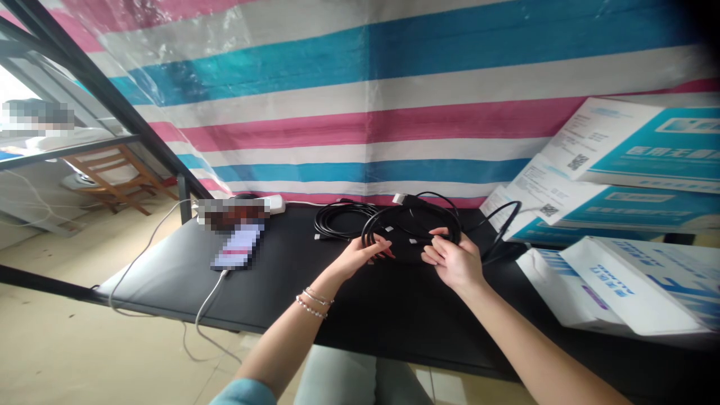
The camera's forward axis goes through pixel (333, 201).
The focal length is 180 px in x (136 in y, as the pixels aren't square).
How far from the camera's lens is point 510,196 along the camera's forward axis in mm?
376

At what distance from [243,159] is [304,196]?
0.21m

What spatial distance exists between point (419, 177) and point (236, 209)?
0.49 meters

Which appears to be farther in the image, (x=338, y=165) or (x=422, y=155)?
(x=338, y=165)

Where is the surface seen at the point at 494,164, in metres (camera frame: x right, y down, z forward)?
(0.341, -0.105, 0.373)

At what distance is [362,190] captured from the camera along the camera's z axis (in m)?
0.48

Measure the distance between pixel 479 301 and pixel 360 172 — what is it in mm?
358

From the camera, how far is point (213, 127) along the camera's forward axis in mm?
389

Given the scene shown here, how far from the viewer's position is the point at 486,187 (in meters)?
0.43

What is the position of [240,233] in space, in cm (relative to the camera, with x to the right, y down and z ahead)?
(-23.8, 10.7, 45.2)

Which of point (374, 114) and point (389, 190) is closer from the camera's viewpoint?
point (374, 114)

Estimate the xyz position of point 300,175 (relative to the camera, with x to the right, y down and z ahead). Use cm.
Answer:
(-9.1, -9.6, 48.2)

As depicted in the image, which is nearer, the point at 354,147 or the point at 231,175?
the point at 354,147

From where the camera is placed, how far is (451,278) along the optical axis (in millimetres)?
247

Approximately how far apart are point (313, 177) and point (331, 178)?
51 millimetres

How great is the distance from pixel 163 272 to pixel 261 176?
361mm

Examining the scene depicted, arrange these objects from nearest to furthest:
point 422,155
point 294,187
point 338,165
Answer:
point 422,155
point 338,165
point 294,187

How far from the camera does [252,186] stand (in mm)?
568

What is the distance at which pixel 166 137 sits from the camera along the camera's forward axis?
0.56 metres

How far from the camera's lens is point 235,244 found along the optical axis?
435 millimetres

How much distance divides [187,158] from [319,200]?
52.1 cm

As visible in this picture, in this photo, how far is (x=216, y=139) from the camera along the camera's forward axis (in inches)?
16.33

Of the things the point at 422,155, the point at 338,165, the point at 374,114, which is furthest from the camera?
the point at 338,165
